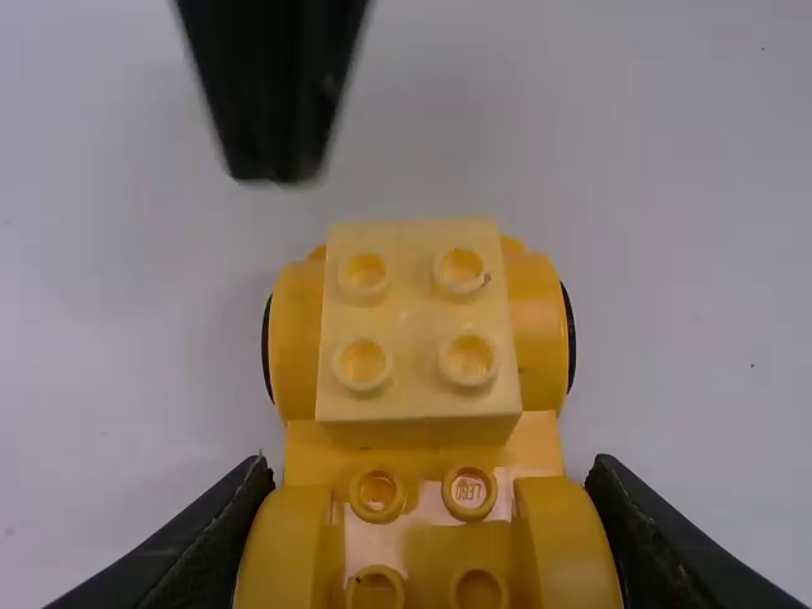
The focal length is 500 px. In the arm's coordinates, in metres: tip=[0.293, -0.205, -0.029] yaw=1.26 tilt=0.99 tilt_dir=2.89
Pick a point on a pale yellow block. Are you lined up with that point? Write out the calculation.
Pale yellow block: at (419, 316)
Spot straight below the gripper: (419, 489)
Offset right in the picture ≈ 0.002 m
Offset up in the picture ≈ 0.023 m
Picture right, in the arm's axes = (cos(yaw), sin(yaw)) = (cos(1.26), sin(1.26)) = (0.306, 0.952)
Picture up, in the arm's axes = (-sin(yaw), cos(yaw)) = (-0.952, 0.306)
Move = offset right · picture right + offset up · picture up = 0.002 · (0.306, 0.952) + 0.023 · (-0.952, 0.306) = (-0.021, 0.009) m
Target = tip + move = (0.293, -0.205) + (-0.021, 0.009) = (0.272, -0.196) m
Distance to move = √((-0.021)² + 0.009²) = 0.023 m
Lined up (within 0.02 m)? 0.023 ≥ 0.02, so no
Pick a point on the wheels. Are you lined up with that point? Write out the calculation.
Wheels: at (570, 335)
Spot straight below the gripper: (419, 489)
Offset right in the picture ≈ 0.031 m
Offset up in the picture ≈ 0.027 m
Picture right, in the arm's axes = (cos(yaw), sin(yaw)) = (cos(1.26), sin(1.26)) = (0.306, 0.952)
Picture up, in the arm's axes = (-sin(yaw), cos(yaw)) = (-0.952, 0.306)
Move = offset right · picture right + offset up · picture up = 0.031 · (0.306, 0.952) + 0.027 · (-0.952, 0.306) = (-0.016, 0.038) m
Target = tip + move = (0.293, -0.205) + (-0.016, 0.038) = (0.277, -0.167) m
Distance to move = √((-0.016)² + 0.038²) = 0.041 m
Lined up (within 0.02 m)? 0.041 ≥ 0.02, so no
